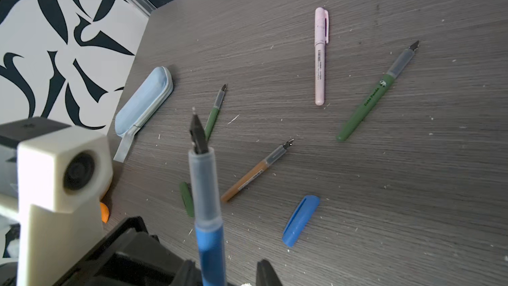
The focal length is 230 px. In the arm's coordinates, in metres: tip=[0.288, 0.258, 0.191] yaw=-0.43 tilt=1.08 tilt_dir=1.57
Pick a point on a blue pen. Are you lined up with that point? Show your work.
Blue pen: at (208, 222)
Spot straight below the gripper: (231, 270)
Offset right in the picture ≈ 0.004 m
Offset up in the picture ≈ 0.015 m
Picture right, in the arm's axes = (cos(yaw), sin(yaw)) = (cos(-0.43), sin(-0.43)) = (0.909, -0.417)
Picture up, in the arm's axes = (-sin(yaw), cos(yaw)) = (0.417, 0.909)
Move = offset right × picture right + offset up × picture up = 0.004 × (0.909, -0.417) + 0.015 × (0.417, 0.909) = (0.010, 0.012) m
New position = tip + move = (0.288, 0.258) + (0.010, 0.012) = (0.298, 0.270) m
Distance to move = √(0.010² + 0.012²) = 0.016 m
Lined up (within 0.02 m)? 0.016 < 0.02, so yes
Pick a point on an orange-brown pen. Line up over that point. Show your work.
Orange-brown pen: at (280, 150)
Spot straight below the gripper: (231, 270)
Offset right in the picture ≈ -0.046 m, after correcting for the viewing angle (in raw pixels, the point is right of the landing spot)
Offset up in the picture ≈ 0.123 m
Picture right, in the arm's axes = (cos(yaw), sin(yaw)) = (cos(-0.43), sin(-0.43)) = (0.909, -0.417)
Picture up, in the arm's axes = (-sin(yaw), cos(yaw)) = (0.417, 0.909)
Move = offset right × picture right + offset up × picture up = -0.046 × (0.909, -0.417) + 0.123 × (0.417, 0.909) = (0.009, 0.131) m
New position = tip + move = (0.288, 0.258) + (0.009, 0.131) = (0.297, 0.389) m
Distance to move = √(0.009² + 0.131²) = 0.131 m
Lined up to begin with (within 0.02 m)? 0.131 ≥ 0.02, so no
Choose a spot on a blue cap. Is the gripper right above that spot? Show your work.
Blue cap: at (305, 209)
Spot straight below the gripper: (231, 270)
Offset right in the picture ≈ -0.025 m, after correcting for the viewing angle (in raw pixels, the point is right of the landing spot)
Offset up in the picture ≈ 0.051 m
Picture right, in the arm's axes = (cos(yaw), sin(yaw)) = (cos(-0.43), sin(-0.43)) = (0.909, -0.417)
Picture up, in the arm's axes = (-sin(yaw), cos(yaw)) = (0.417, 0.909)
Move = offset right × picture right + offset up × picture up = -0.025 × (0.909, -0.417) + 0.051 × (0.417, 0.909) = (-0.001, 0.057) m
New position = tip + move = (0.288, 0.258) + (-0.001, 0.057) = (0.287, 0.315) m
Distance to move = √((-0.001)² + 0.057²) = 0.057 m
Lined up (within 0.02 m)? 0.057 ≥ 0.02, so no
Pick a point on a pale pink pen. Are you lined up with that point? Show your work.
Pale pink pen: at (321, 29)
Spot straight below the gripper: (231, 270)
Offset right in the picture ≈ 0.032 m
Offset up in the picture ≈ 0.267 m
Picture right, in the arm's axes = (cos(yaw), sin(yaw)) = (cos(-0.43), sin(-0.43)) = (0.909, -0.417)
Picture up, in the arm's axes = (-sin(yaw), cos(yaw)) = (0.417, 0.909)
Move = offset right × picture right + offset up × picture up = 0.032 × (0.909, -0.417) + 0.267 × (0.417, 0.909) = (0.140, 0.229) m
New position = tip + move = (0.288, 0.258) + (0.140, 0.229) = (0.428, 0.487) m
Distance to move = √(0.140² + 0.229²) = 0.268 m
Lined up (within 0.02 m)? 0.268 ≥ 0.02, so no
